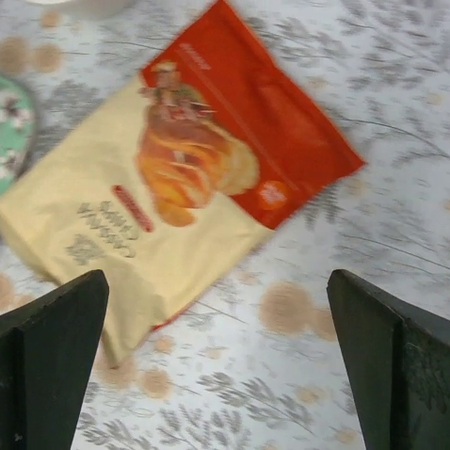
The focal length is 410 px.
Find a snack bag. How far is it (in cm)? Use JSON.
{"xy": [169, 184], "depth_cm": 35.1}
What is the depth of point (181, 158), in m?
0.346
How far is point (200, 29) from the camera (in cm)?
35.1
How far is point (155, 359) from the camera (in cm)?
38.0
